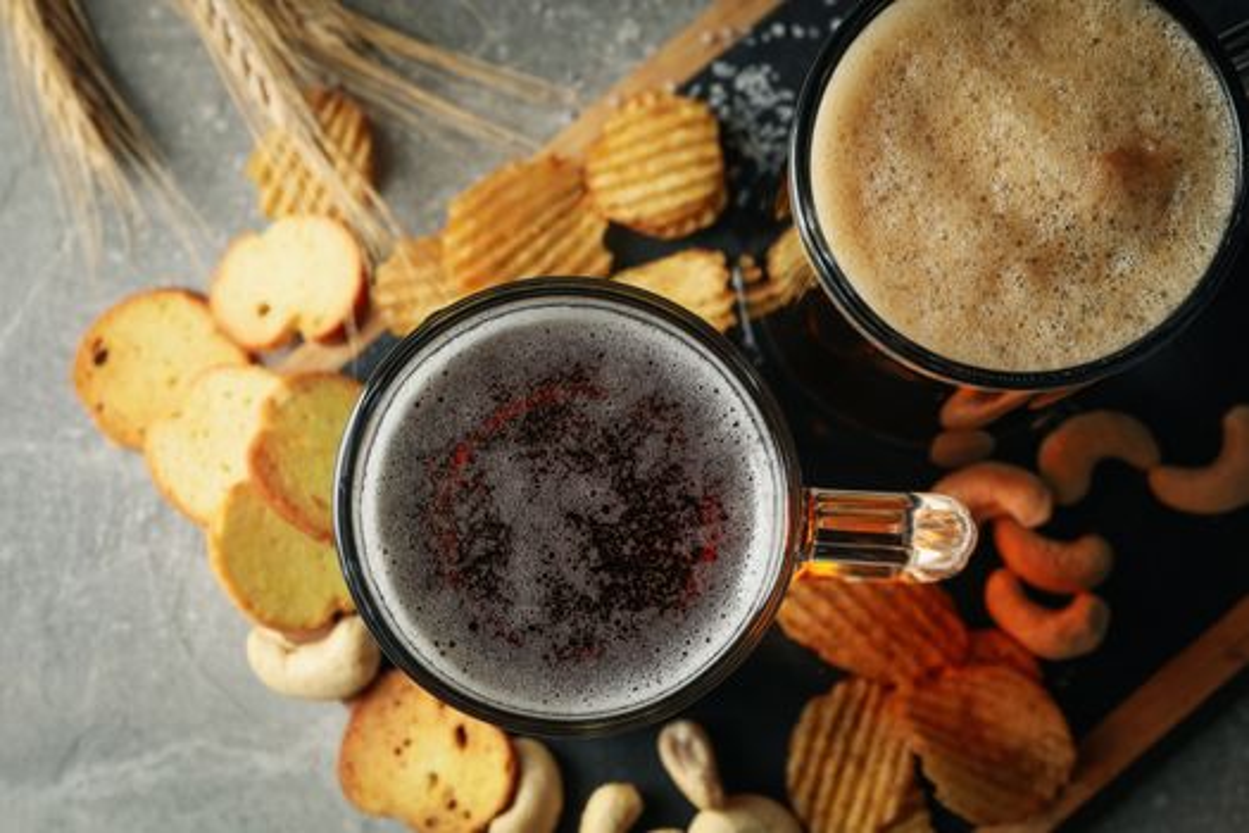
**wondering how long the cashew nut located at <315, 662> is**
roughly 2.9 cm

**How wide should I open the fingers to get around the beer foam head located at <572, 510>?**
roughly 7.8 cm

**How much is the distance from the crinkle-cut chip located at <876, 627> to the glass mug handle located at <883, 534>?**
roughly 7.7 cm

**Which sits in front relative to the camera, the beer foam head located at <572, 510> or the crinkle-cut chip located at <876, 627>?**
the beer foam head

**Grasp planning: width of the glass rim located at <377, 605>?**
roughly 8.6 cm

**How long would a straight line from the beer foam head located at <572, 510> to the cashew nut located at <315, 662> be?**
roughly 10.9 cm

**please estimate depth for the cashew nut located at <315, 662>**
roughly 48.1 cm

